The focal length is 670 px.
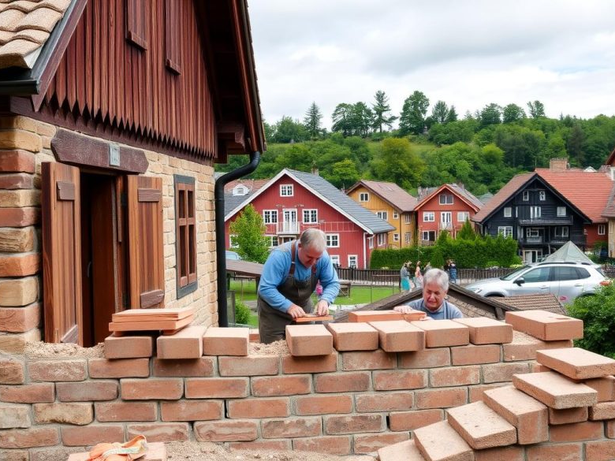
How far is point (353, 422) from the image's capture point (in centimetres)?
387

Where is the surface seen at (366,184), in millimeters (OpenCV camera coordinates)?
(5643, -4386, 64319)

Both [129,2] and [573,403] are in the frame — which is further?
[129,2]

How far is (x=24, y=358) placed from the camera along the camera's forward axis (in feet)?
12.9

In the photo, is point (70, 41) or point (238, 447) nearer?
point (238, 447)

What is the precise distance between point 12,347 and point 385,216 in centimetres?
6077

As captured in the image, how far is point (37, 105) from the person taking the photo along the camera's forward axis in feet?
13.1

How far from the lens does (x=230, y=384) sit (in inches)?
147

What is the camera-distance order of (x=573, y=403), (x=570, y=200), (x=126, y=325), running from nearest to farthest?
1. (x=573, y=403)
2. (x=126, y=325)
3. (x=570, y=200)

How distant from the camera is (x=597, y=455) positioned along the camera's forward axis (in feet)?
10.3

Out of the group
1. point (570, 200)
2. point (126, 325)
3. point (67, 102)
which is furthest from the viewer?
point (570, 200)

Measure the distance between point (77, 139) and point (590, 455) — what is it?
390 cm

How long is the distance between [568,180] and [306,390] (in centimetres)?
6003

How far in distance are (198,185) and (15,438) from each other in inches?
209

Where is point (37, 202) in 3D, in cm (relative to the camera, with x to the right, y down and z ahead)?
(-166, -17, 422)

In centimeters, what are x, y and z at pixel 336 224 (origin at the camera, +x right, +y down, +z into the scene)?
(211, -40, 4908)

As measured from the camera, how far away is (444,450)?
302 centimetres

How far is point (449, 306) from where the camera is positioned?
5.62m

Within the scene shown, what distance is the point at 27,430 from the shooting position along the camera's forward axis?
382 cm

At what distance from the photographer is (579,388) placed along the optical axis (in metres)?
3.04

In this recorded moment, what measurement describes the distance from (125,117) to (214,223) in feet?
13.1

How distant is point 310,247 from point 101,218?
189 centimetres
